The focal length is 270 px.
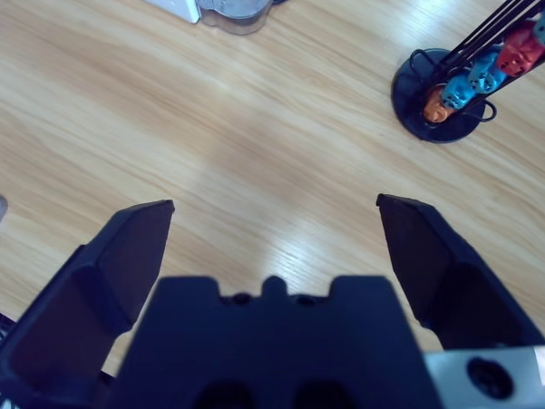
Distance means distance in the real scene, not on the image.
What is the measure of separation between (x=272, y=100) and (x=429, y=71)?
0.598 ft

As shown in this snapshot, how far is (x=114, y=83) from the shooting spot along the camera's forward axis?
0.993ft

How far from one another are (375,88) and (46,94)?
36.8 cm

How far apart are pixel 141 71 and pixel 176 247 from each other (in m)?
0.199

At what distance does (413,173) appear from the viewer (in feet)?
1.013

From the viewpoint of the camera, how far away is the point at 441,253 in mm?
75

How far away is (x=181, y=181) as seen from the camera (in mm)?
297

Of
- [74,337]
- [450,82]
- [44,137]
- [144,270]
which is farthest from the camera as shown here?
[44,137]

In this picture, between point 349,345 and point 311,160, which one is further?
point 311,160

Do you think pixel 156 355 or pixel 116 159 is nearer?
pixel 156 355

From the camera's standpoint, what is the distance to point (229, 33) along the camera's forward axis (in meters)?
0.311

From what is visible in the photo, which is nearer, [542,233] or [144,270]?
[144,270]

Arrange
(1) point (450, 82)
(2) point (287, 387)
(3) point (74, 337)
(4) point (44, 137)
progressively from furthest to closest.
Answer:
(4) point (44, 137) > (1) point (450, 82) > (3) point (74, 337) > (2) point (287, 387)

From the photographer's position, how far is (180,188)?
29.6 cm

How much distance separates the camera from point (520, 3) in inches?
7.05

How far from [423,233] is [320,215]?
0.708ft

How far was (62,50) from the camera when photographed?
0.303 m

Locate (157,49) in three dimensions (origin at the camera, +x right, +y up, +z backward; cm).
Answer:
(-12.8, 17.3, -30.8)

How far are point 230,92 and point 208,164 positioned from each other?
8.6 centimetres

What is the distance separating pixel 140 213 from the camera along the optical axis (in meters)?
0.090

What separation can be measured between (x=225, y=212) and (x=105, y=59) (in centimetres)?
21.6

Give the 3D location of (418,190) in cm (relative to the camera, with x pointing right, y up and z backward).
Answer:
(16.8, 1.6, -30.7)

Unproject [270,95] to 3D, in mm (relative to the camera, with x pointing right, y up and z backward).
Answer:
(-2, 123, -309)
